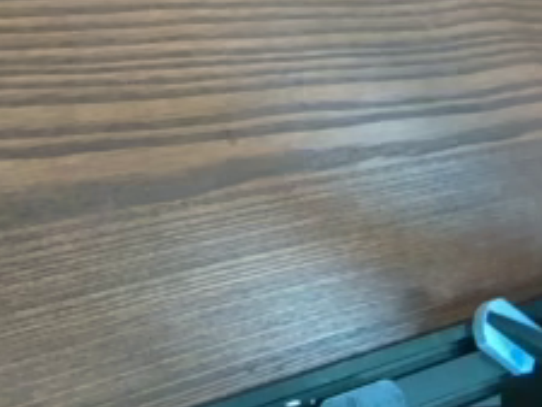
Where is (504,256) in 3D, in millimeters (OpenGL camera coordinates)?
(118, -26, -432)

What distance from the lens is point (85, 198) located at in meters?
0.319

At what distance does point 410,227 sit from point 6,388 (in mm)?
213

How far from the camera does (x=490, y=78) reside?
1.553 ft

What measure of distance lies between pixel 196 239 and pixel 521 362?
15.7 centimetres

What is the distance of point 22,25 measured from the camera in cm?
32.7

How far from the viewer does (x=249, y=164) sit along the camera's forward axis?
36.7cm

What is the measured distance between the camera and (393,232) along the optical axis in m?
0.398

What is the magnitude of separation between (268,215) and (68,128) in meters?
0.100

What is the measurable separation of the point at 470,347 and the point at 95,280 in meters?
0.178

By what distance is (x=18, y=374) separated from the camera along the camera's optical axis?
285mm

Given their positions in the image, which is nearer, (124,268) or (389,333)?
(124,268)

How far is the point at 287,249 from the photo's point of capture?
36.3 cm

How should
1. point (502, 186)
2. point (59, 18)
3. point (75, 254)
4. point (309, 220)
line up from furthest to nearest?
point (502, 186)
point (309, 220)
point (59, 18)
point (75, 254)

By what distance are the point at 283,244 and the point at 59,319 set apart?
0.111m

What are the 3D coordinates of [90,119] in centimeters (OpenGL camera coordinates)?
(-7.9, 3.6, -33.1)

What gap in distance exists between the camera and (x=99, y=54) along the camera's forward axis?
34.3 cm

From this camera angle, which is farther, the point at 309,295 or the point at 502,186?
the point at 502,186

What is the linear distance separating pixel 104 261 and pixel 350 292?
119 mm

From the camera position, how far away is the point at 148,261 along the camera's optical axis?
0.326 metres

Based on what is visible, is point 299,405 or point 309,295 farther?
point 309,295

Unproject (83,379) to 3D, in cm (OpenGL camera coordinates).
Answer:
(-7.2, -6.7, -29.8)

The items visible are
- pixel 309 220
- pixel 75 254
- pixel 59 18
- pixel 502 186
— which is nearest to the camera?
pixel 75 254
